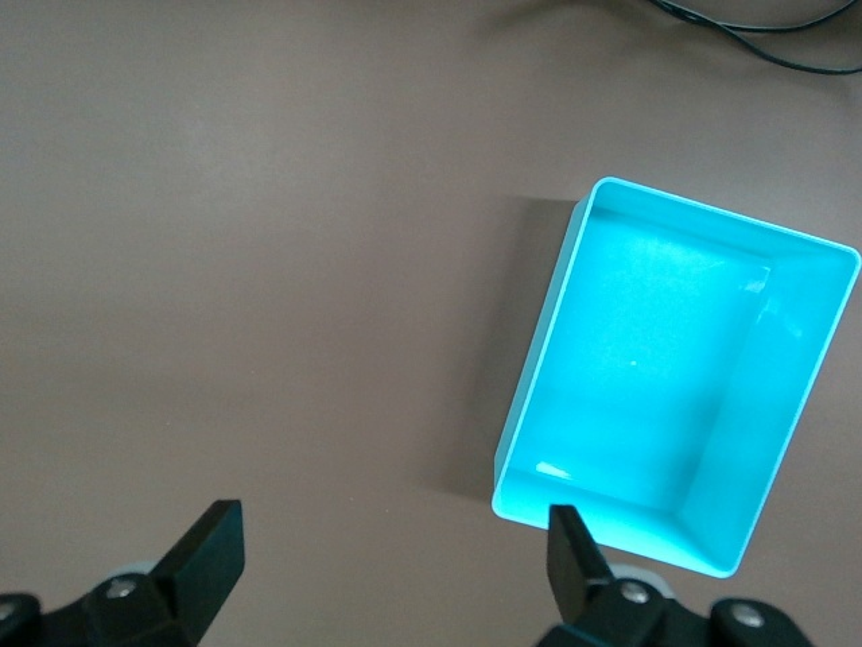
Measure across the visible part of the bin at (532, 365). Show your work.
Real size ≈ 32.1 cm
Opposite edges: (618, 548), (726, 210)
Apparent size = √((726 - 618)² + (548 - 210)²) = 355 px
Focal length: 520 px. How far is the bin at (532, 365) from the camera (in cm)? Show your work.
Distance = focal length · real size / apparent size = 520 · 32.1 / 355 = 47.0 cm
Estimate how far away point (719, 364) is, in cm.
56.0
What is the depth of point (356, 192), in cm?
54.5
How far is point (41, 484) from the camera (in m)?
0.604
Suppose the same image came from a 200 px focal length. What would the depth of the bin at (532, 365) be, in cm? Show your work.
Distance = focal length · real size / apparent size = 200 · 32.1 / 355 = 18.1 cm
